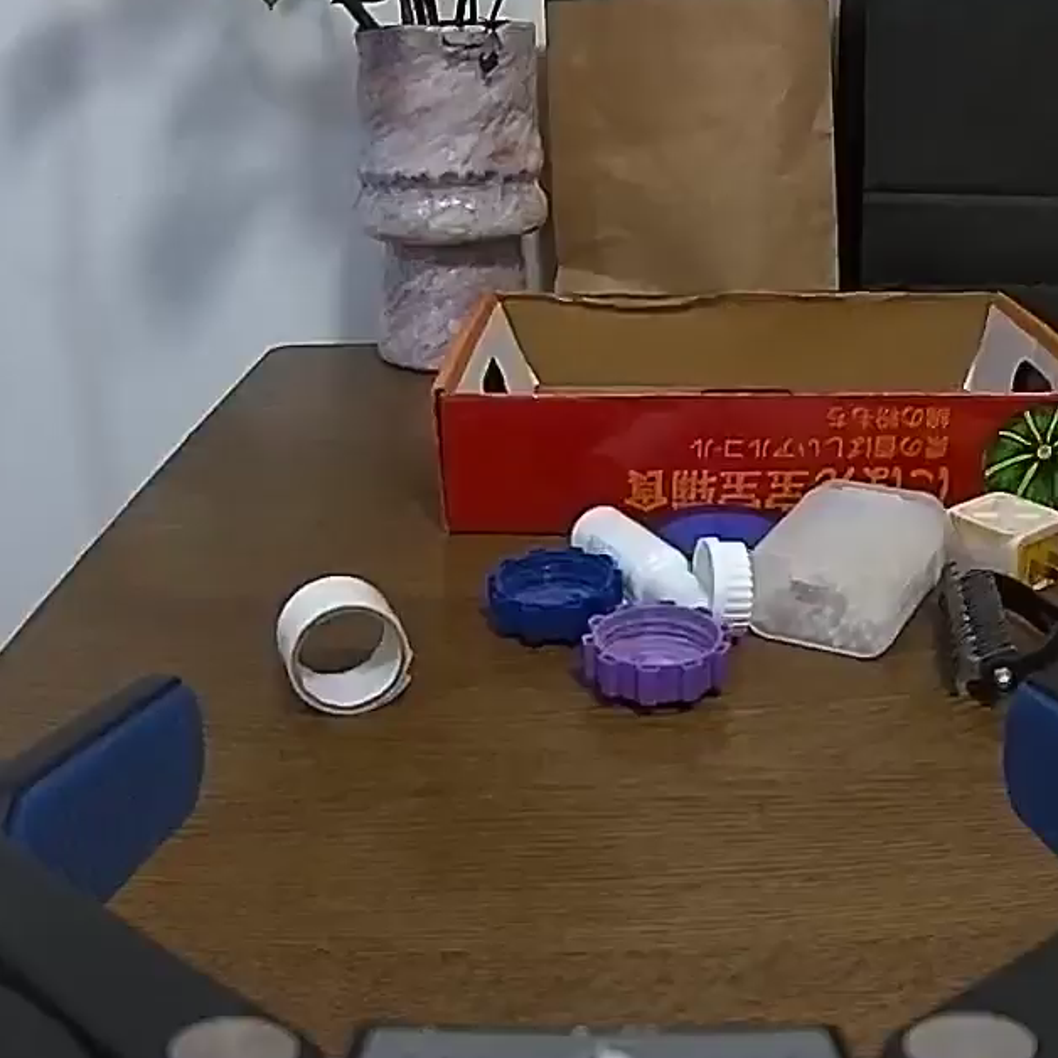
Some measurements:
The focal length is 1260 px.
the depth at the white tape roll at (374, 683) (centimeters)? Use a full sentence.
The camera is separated from the white tape roll at (374, 683) by 44.5 cm.
What's the purple cap at (646, 652)'s width (centimeters)? Use a full sentence.
The real width of the purple cap at (646, 652) is roughly 5.2 cm.
As seen in the photo, which lies farther from the camera: the brown paper bag at (693, 159) or the blue cap at (543, 592)? Use a full sentence.
Ranking the brown paper bag at (693, 159) and the blue cap at (543, 592) by depth, the farther comes out as the brown paper bag.
Measure the straight-line distance from the brown paper bag at (693, 159) to the purple cap at (646, 652). Use centimeters. Use a full sentence.
distance from the brown paper bag at (693, 159) to the purple cap at (646, 652) is roughly 50.8 cm
Checking: how far is the purple cap at (646, 652) from my camera right now (centimeters)? Use a full sentence.
Relative to the camera, the purple cap at (646, 652) sits at a depth of 44.4 cm.
